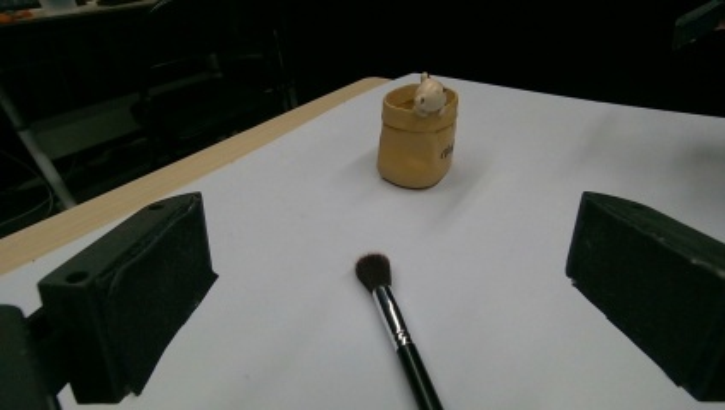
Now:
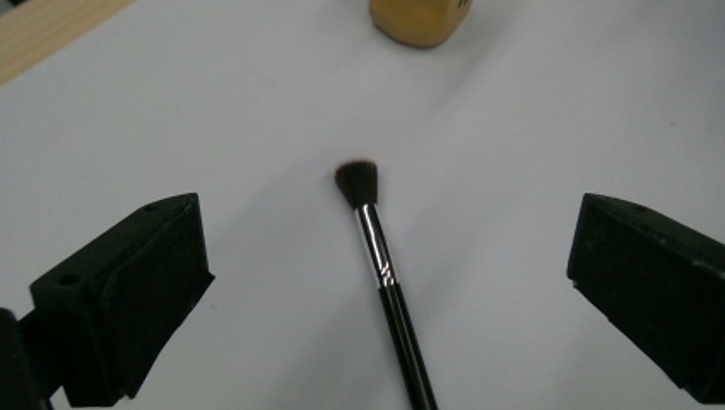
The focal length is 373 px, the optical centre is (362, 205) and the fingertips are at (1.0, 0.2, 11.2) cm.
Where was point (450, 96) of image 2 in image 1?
[445, 216]
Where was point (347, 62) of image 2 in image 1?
[362, 200]
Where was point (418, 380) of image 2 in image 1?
out of view
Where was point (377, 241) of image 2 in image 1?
[393, 310]
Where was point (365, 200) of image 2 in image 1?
[380, 283]
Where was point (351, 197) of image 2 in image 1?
[369, 281]
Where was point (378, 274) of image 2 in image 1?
[395, 337]
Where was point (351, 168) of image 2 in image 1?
[368, 258]
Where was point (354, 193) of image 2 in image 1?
[372, 277]
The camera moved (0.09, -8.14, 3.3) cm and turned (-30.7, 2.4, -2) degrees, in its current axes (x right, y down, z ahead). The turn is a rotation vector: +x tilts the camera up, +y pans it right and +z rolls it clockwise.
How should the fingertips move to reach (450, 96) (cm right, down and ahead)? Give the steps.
Match in image 1: (445, 216)
Lens distortion: small
With the camera's turn undone = (445, 216) rotated by (30.7, -2.4, 2) degrees = (442, 2)
Shift in y = 2 − 96 = -94 px
Pixels from centre = 2 − 205 = -203 px
Depth = (focal length × move down − pixels from centre × move ahead) ÷ shift = (373 × (-8.14) − (-203) × 3.3) ÷ (-94) = (-3036.22 − (-669.9)) ÷ (-94) = -2366.32 ÷ (-94) = 25.2 cm
Right of the camera = (x − centre x) × depth ÷ focal length = (450 − 362) × 25.2 ÷ 373 = 5.9 cm
Down from the camera = (y − centre y) × depth ÷ focal length = (96 − 205) × 25.2 ÷ 373 = -7.4 cm
Offset = (right, down, depth) − fingertips = (5.9, -7.4, 25.2) − (1.0, 0.2, 11.2) = (4.9, -7.6, 14.0) cm
Between the fingers? no
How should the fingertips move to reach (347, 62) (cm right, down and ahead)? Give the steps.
Match in image 1: (362, 200)
Lens distortion: small
With the camera's turn undone = (362, 200) rotated by (30.7, -2.4, 2) degrees = (349, -24)
Shift in y = -24 − 62 = -86 px
Pixels from centre = -24 − 205 = -229 px
Depth = (focal length × move down − pixels from centre × move ahead) ÷ shift = (373 × (-8.14) − (-229) × 3.3) ÷ (-86) = (-3036.22 − (-755.7)) ÷ (-86) = -2280.52 ÷ (-86) = 26.5 cm
Right of the camera = (x − centre x) × depth ÷ focal length = (347 − 362) × 26.5 ÷ 373 = -1.1 cm
Down from the camera = (y − centre y) × depth ÷ focal length = (62 − 205) × 26.5 ÷ 373 = -10.2 cm
Offset = (right, down, depth) − fingertips = (-1.1, -10.2, 26.5) − (1.0, 0.2, 11.2) = (-2.1, -10.4, 15.3) cm
Between the fingers? no
